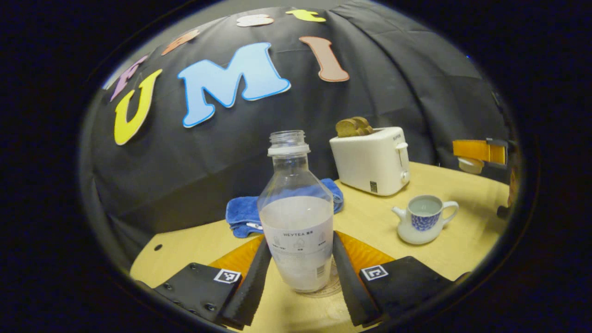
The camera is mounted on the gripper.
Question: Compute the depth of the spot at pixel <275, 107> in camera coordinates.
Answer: Looks like 42 centimeters.

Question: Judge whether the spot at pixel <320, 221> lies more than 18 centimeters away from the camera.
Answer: No.

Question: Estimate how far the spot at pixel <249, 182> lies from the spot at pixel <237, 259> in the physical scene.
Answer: Close to 38 centimeters.

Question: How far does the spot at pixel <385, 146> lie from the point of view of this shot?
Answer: Somewhere near 27 centimeters.

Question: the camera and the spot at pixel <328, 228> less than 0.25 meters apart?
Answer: Yes.

